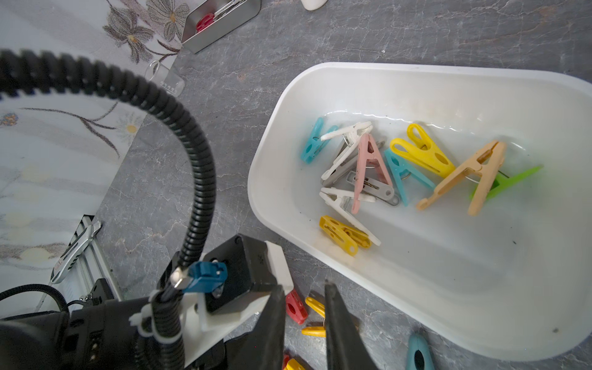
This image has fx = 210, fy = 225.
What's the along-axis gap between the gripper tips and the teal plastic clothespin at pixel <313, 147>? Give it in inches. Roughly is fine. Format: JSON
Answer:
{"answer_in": 7}
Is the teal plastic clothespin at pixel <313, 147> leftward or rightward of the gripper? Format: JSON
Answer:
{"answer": "right"}
